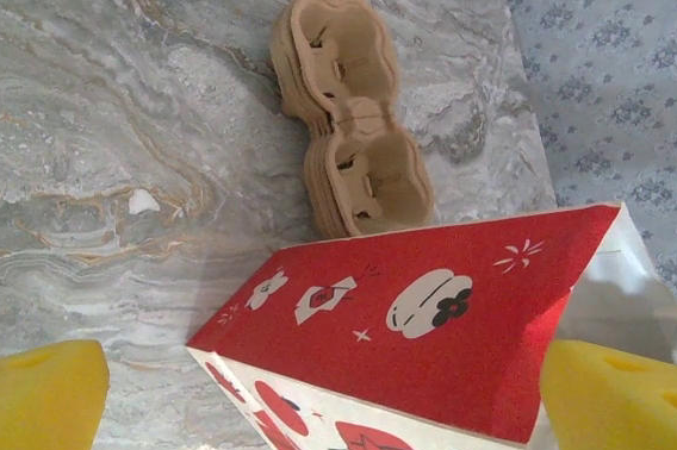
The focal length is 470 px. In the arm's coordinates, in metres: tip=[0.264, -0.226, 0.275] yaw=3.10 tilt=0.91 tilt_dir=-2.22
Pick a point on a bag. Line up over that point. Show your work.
Bag: at (430, 322)
Spot straight below the gripper: (82, 331)
Offset right in the picture ≈ 0.091 m
Offset up in the picture ≈ 0.008 m
Picture right, in the arm's axes = (cos(yaw), sin(yaw)) = (cos(3.10), sin(3.10)) = (-0.999, 0.042)
Picture up, in the arm's axes = (-sin(yaw), cos(yaw)) = (-0.042, -0.999)
Move = offset right × picture right + offset up × picture up = 0.091 × (-0.999, 0.042) + 0.008 × (-0.042, -0.999) = (-0.091, -0.004) m
Target = tip + move = (0.264, -0.226) + (-0.091, -0.004) = (0.173, -0.230) m
Distance to move = √((-0.091)² + (-0.004)²) = 0.091 m
Lined up before the move (within 0.02 m)? 0.091 ≥ 0.02, so no
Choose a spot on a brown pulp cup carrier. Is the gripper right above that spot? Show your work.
Brown pulp cup carrier: at (347, 119)
Spot straight below the gripper: (82, 331)
Offset right in the picture ≈ 0.159 m
Offset up in the picture ≈ 0.161 m
Picture right, in the arm's axes = (cos(yaw), sin(yaw)) = (cos(3.10), sin(3.10)) = (-0.999, 0.042)
Picture up, in the arm's axes = (-sin(yaw), cos(yaw)) = (-0.042, -0.999)
Move = offset right × picture right + offset up × picture up = 0.159 × (-0.999, 0.042) + 0.161 × (-0.042, -0.999) = (-0.166, -0.154) m
Target = tip + move = (0.264, -0.226) + (-0.166, -0.154) = (0.098, -0.380) m
Distance to move = √((-0.166)² + (-0.154)²) = 0.226 m
Lined up (within 0.02 m)? 0.226 ≥ 0.02, so no
